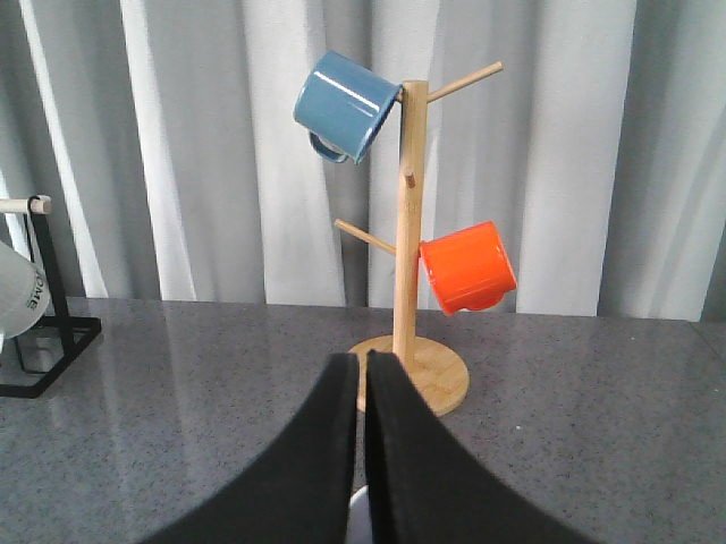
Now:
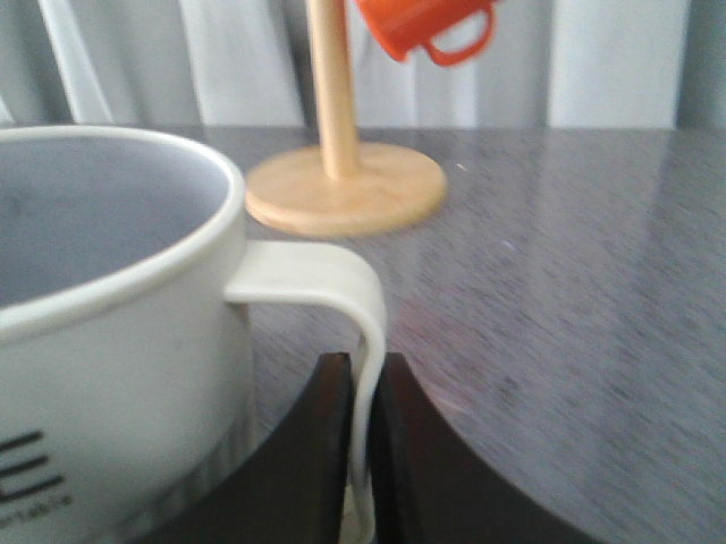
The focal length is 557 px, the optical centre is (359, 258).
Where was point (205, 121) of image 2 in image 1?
[269, 301]
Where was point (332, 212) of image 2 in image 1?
hidden
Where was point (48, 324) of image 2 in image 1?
out of view
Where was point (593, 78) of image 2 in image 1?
[546, 286]
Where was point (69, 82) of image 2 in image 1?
[166, 273]
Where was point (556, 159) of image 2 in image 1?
[529, 347]
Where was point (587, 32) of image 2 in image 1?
[541, 260]
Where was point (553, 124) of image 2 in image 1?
[522, 311]
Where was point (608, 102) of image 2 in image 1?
[555, 300]
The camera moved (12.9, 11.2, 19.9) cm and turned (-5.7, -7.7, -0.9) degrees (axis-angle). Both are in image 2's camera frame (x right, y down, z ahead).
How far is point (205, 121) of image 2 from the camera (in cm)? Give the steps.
In image 1: (269, 301)
Lens distortion: small
Without the rotation = (269, 301) rotated by (5.7, 7.7, 0.9) degrees = (345, 244)
Parallax in x = 345 − 205 = 140 px
Pixels from centre = 345 − 359 = -14 px
Depth = (focal length × move right − pixels from centre × move ahead) / parallax = (557 × 12.9 − (-14) × 19.9) / 140 = (7185.3 − (-278.6)) / 140 = 7463.9 / 140 = 53.3 cm
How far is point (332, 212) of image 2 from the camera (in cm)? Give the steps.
In image 1: hidden, so can't triangulate
Depth ≈ 31.6 cm
